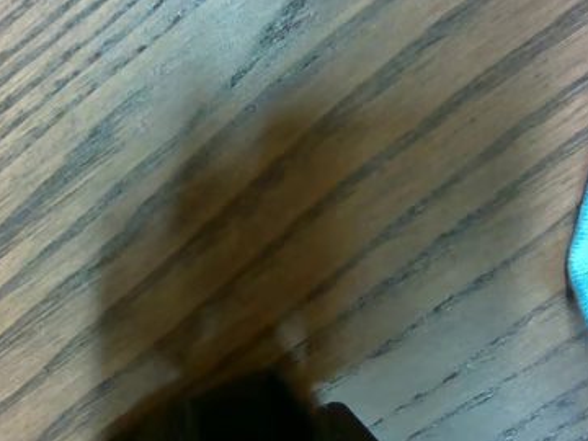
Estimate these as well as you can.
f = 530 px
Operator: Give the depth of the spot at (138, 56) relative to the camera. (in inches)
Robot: Its depth is about 3.8 in.
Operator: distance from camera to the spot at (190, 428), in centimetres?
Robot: Roughly 10.4 cm.
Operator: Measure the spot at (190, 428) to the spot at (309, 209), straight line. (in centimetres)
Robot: Somewhere around 5.0 cm.
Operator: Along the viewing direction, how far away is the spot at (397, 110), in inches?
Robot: It's about 3.9 in away.
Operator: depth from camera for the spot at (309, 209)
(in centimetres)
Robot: It's 10.2 cm away.
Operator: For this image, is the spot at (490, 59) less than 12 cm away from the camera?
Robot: Yes.
